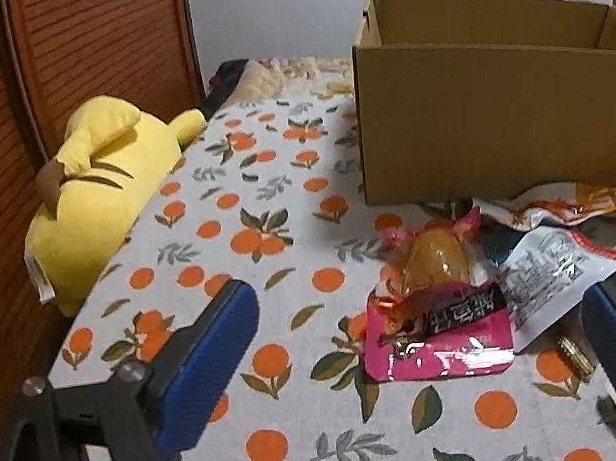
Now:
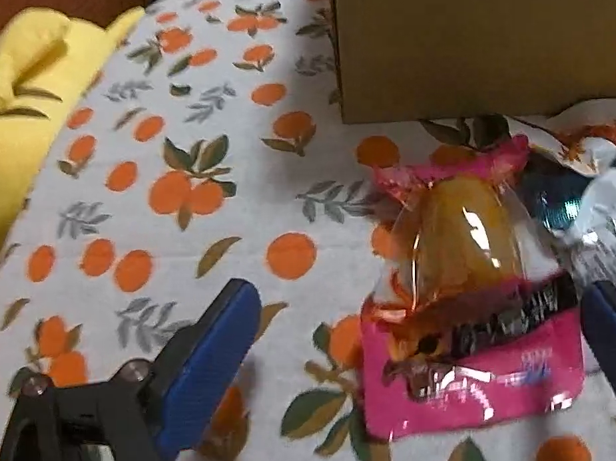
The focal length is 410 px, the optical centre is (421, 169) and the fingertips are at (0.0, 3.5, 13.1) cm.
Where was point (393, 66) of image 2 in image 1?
[398, 167]
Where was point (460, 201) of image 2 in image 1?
[430, 240]
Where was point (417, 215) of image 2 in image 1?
[407, 254]
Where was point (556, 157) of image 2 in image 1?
[506, 222]
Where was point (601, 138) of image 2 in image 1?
[539, 208]
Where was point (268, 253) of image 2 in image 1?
[313, 277]
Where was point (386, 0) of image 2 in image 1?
[392, 126]
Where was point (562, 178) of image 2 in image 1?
[510, 235]
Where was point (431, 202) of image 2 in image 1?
[414, 244]
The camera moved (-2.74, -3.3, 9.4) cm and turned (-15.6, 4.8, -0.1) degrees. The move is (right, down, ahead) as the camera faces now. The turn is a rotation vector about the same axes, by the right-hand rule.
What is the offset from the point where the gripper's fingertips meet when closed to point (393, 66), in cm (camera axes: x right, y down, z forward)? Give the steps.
Match in image 1: (398, 167)
Lens distortion: small
Without the rotation = (398, 167) rotated by (15.6, -4.8, 0.1) degrees = (362, 52)
Disparity in x = 362 - 393 = -31 px
Pixels from centre = 362 - 421 = -59 px
Depth = (focal length · move right - pixels from centre · move ahead) / disparity = (410 · (-2.74) - (-59) · 9.4) / (-31) = (-1123.4 - (-554.6)) / (-31) = -568.8 / (-31) = 18.3 cm
Right of the camera = (x - centre x) · depth / focal length = (393 - 421) · 18.3 / 410 = -1.2 cm
Down from the camera = (y - centre y) · depth / focal length = (66 - 169) · 18.3 / 410 = -4.6 cm
Offset = (right, down, depth) - fingertips = (-1.2, -4.6, 18.3) - (0.0, 3.5, 13.1) = (-1.2, -8.1, 5.2) cm
Is that point where the fingertips would close? no
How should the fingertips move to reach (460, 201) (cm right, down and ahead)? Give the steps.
Match in image 1: (430, 240)
Lens distortion: small
Without the rotation = (430, 240) rotated by (15.6, -4.8, 0.1) degrees = (395, 127)
Disparity in y = 127 - 201 = -74 px
Pixels from centre = 127 - 169 = -42 px
Depth = (focal length · move down - pixels from centre · move ahead) / disparity = (410 · (-3.3) - (-42) · 9.4) / (-74) = (-1353 - (-394.8)) / (-74) = -958.2 / (-74) = 12.9 cm
Right of the camera = (x - centre x) · depth / focal length = (460 - 421) · 12.9 / 410 = 1.2 cm
Down from the camera = (y - centre y) · depth / focal length = (201 - 169) · 12.9 / 410 = 1.0 cm
Offset = (right, down, depth) - fingertips = (1.2, 1.0, 12.9) - (0.0, 3.5, 13.1) = (1.2, -2.5, -0.2) cm
Is that point where the fingertips would close? no
